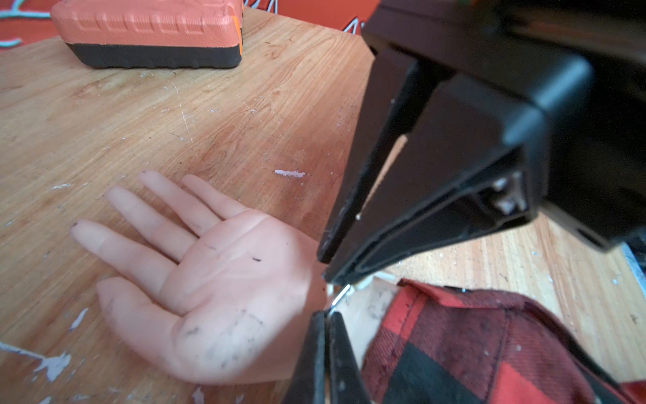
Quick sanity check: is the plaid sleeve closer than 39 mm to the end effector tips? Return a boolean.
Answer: False
